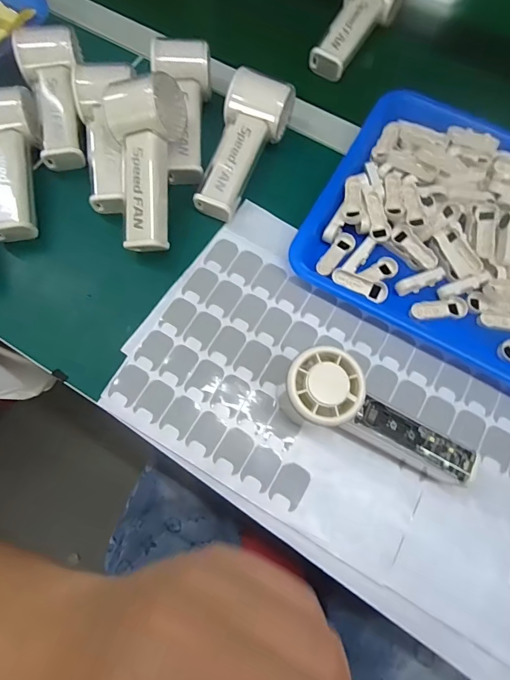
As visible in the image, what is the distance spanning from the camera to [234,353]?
0.36 m

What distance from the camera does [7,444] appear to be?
3.515ft

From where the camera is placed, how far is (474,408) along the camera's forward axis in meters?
0.35

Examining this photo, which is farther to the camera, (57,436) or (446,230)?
(57,436)

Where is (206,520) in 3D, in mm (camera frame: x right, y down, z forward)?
(-63, 231, 530)

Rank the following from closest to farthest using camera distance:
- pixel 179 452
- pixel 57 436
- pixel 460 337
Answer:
pixel 179 452 < pixel 460 337 < pixel 57 436

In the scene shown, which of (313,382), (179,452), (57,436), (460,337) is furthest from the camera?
(57,436)

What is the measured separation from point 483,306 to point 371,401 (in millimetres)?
161

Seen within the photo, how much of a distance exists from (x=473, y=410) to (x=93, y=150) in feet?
1.40

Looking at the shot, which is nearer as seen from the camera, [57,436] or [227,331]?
[227,331]

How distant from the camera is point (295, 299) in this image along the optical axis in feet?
1.23

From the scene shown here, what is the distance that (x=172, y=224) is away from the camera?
393mm

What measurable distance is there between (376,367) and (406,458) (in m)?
0.08

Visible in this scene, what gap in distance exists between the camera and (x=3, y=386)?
28.80 inches

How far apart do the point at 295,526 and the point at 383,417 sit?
0.361 ft

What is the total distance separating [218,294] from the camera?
37.7 cm

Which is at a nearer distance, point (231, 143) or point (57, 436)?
point (231, 143)

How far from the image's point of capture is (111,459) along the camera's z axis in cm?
116.3

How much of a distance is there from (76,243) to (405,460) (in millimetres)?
364

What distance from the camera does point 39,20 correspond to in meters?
0.43

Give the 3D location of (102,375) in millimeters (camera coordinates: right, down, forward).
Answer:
(-133, 30, 352)

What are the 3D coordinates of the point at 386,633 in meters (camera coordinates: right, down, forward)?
(0.145, 0.324, 0.466)

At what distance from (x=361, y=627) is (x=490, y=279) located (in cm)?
40.5
